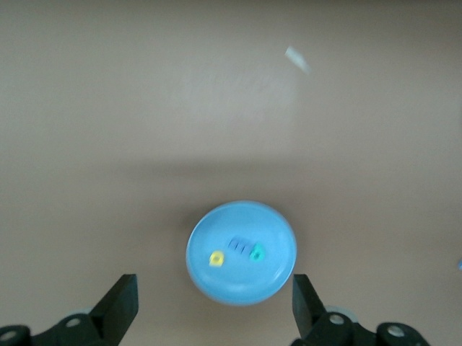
Compared with the jaws, the blue plate at (241, 250) is off to the right.
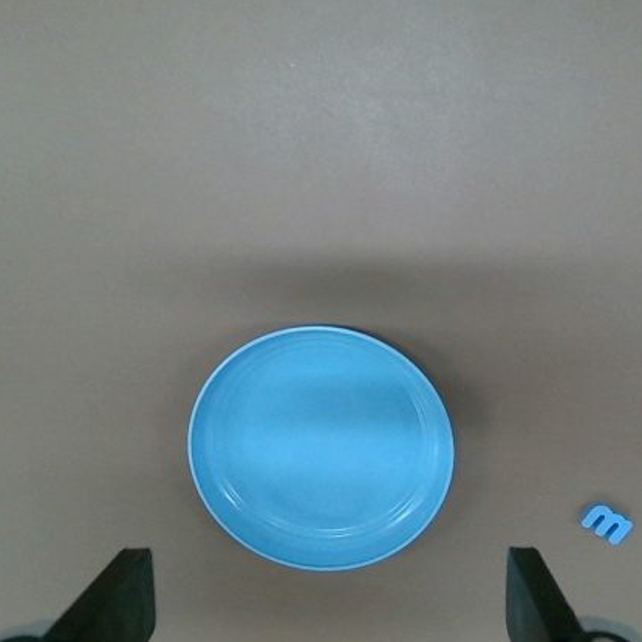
Compared with the jaws, the blue plate at (322, 444) is off to the left.
